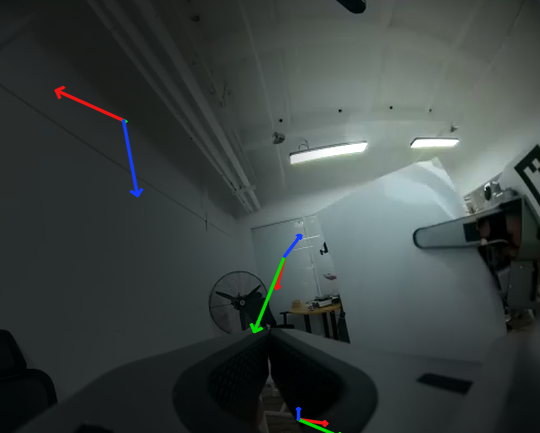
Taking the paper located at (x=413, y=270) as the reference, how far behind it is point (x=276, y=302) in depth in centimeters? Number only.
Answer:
276
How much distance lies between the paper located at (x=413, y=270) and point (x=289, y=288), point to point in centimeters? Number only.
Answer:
310
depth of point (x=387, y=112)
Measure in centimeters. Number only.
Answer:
277
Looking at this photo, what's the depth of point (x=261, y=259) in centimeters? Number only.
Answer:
326
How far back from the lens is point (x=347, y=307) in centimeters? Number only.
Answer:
20
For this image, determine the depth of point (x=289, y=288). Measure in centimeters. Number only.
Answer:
297
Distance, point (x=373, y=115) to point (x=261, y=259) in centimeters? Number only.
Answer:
360
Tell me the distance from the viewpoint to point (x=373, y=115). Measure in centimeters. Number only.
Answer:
278
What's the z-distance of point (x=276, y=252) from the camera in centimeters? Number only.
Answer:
324
